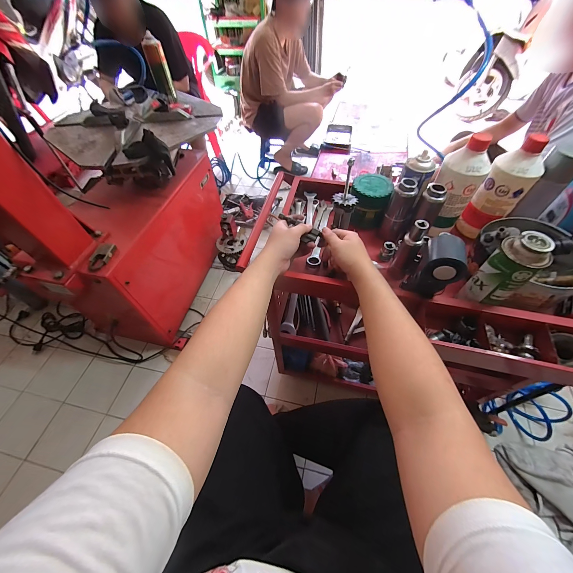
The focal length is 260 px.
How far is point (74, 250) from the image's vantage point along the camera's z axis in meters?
1.020

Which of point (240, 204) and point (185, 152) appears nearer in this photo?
point (185, 152)

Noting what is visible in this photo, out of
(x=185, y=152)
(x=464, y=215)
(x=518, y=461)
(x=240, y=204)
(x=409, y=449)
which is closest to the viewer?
(x=409, y=449)

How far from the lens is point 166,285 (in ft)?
4.801

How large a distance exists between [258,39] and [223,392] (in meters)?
2.072

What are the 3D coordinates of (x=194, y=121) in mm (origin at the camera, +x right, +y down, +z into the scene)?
(-367, -660, 1029)

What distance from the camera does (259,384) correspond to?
110.2 cm

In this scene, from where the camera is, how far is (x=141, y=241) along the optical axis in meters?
0.901

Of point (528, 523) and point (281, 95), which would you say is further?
point (281, 95)

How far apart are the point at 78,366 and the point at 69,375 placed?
1.74 inches

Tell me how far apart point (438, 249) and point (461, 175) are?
0.229m

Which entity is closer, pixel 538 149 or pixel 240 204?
pixel 538 149

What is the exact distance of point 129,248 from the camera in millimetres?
858

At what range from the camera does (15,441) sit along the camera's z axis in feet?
3.389

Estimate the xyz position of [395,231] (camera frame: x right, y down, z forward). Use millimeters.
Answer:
(266, -135, 629)

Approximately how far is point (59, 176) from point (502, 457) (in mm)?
3255

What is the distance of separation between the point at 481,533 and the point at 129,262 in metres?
1.000

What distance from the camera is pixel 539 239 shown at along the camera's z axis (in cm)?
39.0

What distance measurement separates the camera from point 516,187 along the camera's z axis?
1.734 ft

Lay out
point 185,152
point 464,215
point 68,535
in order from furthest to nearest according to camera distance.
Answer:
1. point 185,152
2. point 464,215
3. point 68,535

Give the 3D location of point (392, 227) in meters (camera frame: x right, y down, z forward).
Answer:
(0.257, -0.144, 0.627)

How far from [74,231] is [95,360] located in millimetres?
596

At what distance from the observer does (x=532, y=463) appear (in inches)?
34.59
